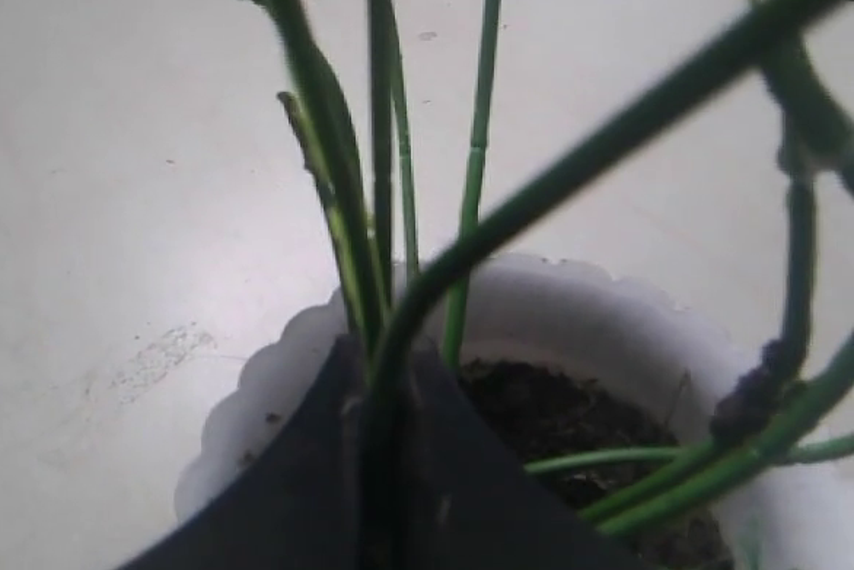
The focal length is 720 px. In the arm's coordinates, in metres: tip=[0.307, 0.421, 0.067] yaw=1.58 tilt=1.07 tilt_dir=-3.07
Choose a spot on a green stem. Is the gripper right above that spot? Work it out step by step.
Green stem: pixel (493, 3)
Going straight down, the gripper lands at: (414, 540)
Error right in the picture ~ 0.044 m
Error up in the picture ~ 0.246 m
Picture right, in the arm's axes = (cos(yaw), sin(yaw)) = (cos(1.58), sin(1.58)) = (-0.009, 1.000)
Picture up, in the arm's axes = (-sin(yaw), cos(yaw)) = (-1.000, -0.009)
Move = error right * picture right + error up * picture up = 0.044 * (-0.009, 1.000) + 0.246 * (-1.000, -0.009) = (-0.246, 0.042) m
Goal = tip + move = (0.307, 0.421) + (-0.246, 0.042) = (0.061, 0.463) m
Distance to move = sqrt((-0.246)**2 + 0.042**2) = 0.250 m
Lined up (within 0.02 m)? 0.250 >= 0.02, so no
